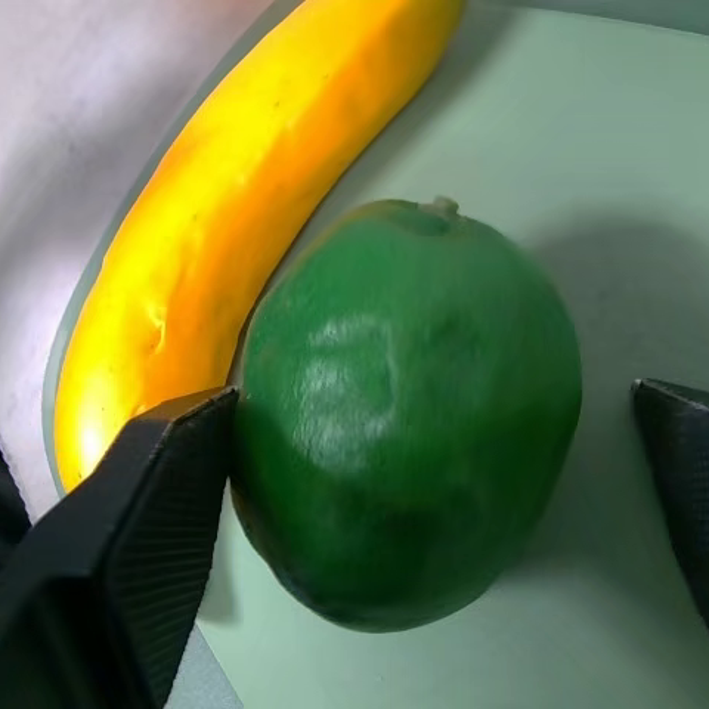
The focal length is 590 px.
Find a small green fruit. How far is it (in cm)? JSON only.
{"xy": [408, 415], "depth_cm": 7.1}
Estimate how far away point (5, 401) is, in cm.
22.3
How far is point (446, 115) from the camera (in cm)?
14.5
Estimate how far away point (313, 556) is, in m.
0.078
